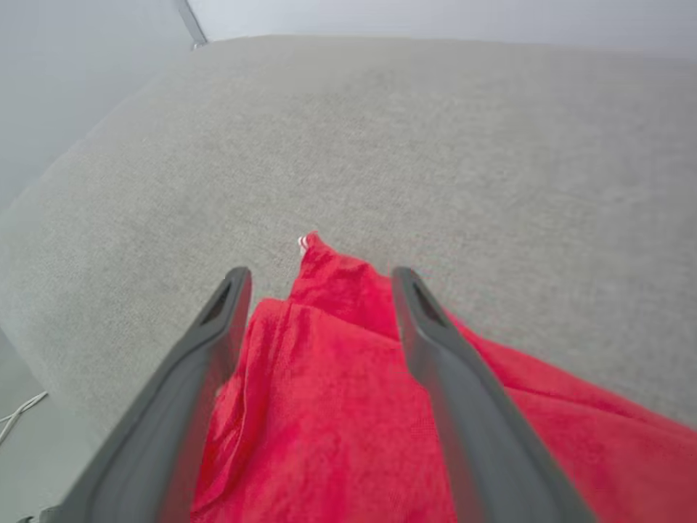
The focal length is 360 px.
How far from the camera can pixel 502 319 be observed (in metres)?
0.20

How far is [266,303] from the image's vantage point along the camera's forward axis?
7.59 inches

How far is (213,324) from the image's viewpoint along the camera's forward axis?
8.2 cm

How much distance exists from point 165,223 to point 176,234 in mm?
24

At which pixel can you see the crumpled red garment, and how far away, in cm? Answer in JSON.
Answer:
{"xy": [324, 407], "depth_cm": 16.6}

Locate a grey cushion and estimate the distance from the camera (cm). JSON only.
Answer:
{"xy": [506, 145], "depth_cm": 26.9}

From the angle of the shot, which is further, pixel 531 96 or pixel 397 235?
pixel 531 96

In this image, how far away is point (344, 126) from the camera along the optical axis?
322 mm

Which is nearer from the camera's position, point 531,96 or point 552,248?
point 552,248

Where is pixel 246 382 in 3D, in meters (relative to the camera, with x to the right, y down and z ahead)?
(-0.050, 0.059, 0.170)

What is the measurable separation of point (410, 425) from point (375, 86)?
31.5 centimetres

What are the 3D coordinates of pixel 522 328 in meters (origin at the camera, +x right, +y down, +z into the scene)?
(0.090, 0.035, 0.193)

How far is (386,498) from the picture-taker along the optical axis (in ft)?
0.47

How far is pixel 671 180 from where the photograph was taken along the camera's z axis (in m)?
0.23

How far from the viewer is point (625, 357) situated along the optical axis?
17.6 cm

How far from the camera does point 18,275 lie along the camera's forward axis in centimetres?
33.8

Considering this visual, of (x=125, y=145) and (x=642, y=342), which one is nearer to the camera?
(x=642, y=342)

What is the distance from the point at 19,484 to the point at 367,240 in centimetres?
82.8

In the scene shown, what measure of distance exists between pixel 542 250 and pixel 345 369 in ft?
0.44
